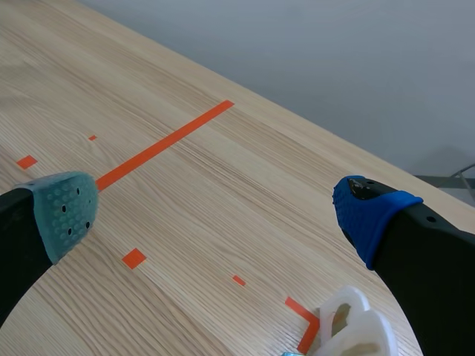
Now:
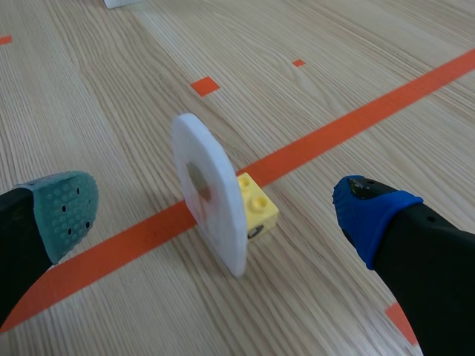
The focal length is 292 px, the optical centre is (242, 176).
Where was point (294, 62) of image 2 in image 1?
[89, 138]
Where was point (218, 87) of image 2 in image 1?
[36, 161]
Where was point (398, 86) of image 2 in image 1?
[152, 145]
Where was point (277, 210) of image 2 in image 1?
hidden
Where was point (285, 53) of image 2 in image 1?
[84, 132]
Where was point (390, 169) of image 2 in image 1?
[137, 193]
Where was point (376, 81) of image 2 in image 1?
[139, 144]
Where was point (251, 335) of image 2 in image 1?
[54, 286]
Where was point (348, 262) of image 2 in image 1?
[108, 242]
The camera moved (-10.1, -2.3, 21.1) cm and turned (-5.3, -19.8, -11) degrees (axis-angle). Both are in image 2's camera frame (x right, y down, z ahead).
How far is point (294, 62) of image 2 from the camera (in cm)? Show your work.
In image 1: (89, 138)
Lens distortion: small
With the camera's turn undone = (89, 138) rotated by (5.3, 19.8, 11) degrees = (211, 98)
Shift in x = 211 - 294 = -83 px
Pixels from centre = 211 - 242 = -31 px
Depth = (focal length · move right - pixels from centre · move ahead) / shift = (292 · (-10.1) - (-31) · 21.1) / (-83) = (-2949.2 - (-654.1)) / (-83) = -2295.1 / (-83) = 27.7 cm
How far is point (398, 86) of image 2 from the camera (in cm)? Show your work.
In image 1: (152, 145)
Lens distortion: small
With the camera's turn undone = (152, 145) rotated by (5.3, 19.8, 11) degrees = (264, 112)
Shift in x = 264 - 398 = -134 px
Pixels from centre = 264 - 242 = 22 px
Depth = (focal length · move right - pixels from centre · move ahead) / shift = (292 · (-10.1) - 22 · 21.1) / (-134) = (-2949.2 - 464.2) / (-134) = -3413.4 / (-134) = 25.5 cm
